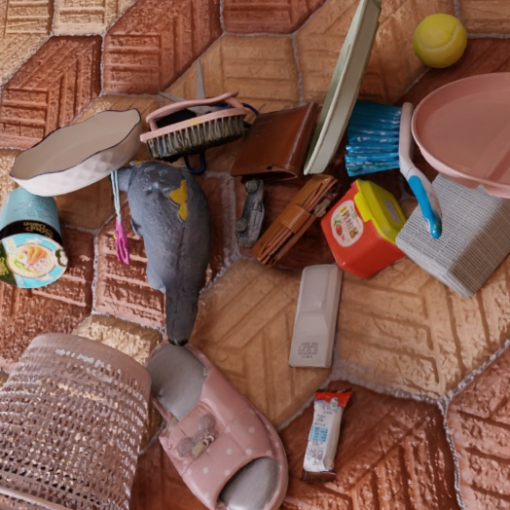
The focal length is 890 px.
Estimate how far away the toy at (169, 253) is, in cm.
116.5
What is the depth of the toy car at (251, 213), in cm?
113.4
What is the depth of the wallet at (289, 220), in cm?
106.8
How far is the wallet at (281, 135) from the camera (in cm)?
115.2
